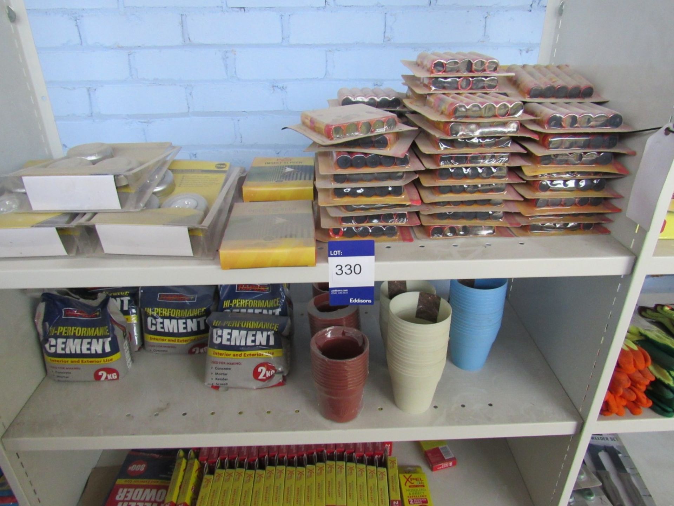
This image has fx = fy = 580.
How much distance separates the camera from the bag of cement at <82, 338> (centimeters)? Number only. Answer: 116.9
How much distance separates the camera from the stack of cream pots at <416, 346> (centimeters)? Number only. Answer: 101.7
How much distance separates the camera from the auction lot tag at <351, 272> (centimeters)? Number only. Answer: 92.2
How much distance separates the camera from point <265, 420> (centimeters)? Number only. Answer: 108.9
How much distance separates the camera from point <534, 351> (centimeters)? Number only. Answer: 125.1
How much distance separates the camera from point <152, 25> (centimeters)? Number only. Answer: 139.2
